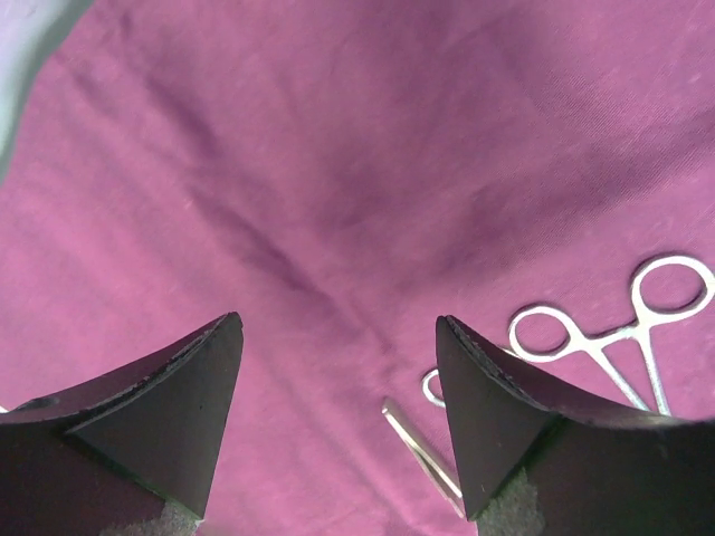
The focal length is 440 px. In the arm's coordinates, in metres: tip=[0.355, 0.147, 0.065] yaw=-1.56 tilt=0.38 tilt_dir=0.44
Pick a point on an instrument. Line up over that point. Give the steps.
Instrument: pixel (577, 341)
Where the gripper would land: (363, 256)
Gap right in the image ~ 0.096 m
Gap up in the image ~ -0.034 m
Image right, in the arm's axes = (cos(yaw), sin(yaw)) = (cos(-1.56), sin(-1.56)) = (0.011, -1.000)
Image up, in the arm's axes = (-sin(yaw), cos(yaw)) = (1.000, 0.011)
Move = gap right * image right + gap up * image up = 0.096 * (0.011, -1.000) + (-0.034) * (1.000, 0.011) = (-0.033, -0.096) m
New position = tip + move = (0.355, 0.147) + (-0.033, -0.096) = (0.322, 0.051) m
Length of the move = sqrt((-0.033)**2 + (-0.096)**2) = 0.102 m
Lined up to begin with (within 0.02 m)? 0.102 >= 0.02, so no
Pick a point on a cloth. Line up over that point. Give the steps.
Cloth: pixel (343, 173)
Where the gripper would land: (363, 256)
Gap right in the image ~ -0.008 m
Gap up in the image ~ 0.037 m
Image right, in the arm's axes = (cos(yaw), sin(yaw)) = (cos(-1.56), sin(-1.56)) = (0.011, -1.000)
Image up, in the arm's axes = (-sin(yaw), cos(yaw)) = (1.000, 0.011)
Move = gap right * image right + gap up * image up = -0.008 * (0.011, -1.000) + 0.037 * (1.000, 0.011) = (0.037, 0.008) m
New position = tip + move = (0.355, 0.147) + (0.037, 0.008) = (0.392, 0.155) m
Length of the move = sqrt(0.037**2 + 0.008**2) = 0.038 m
Lined up to begin with (within 0.02 m)? 0.038 >= 0.02, so no
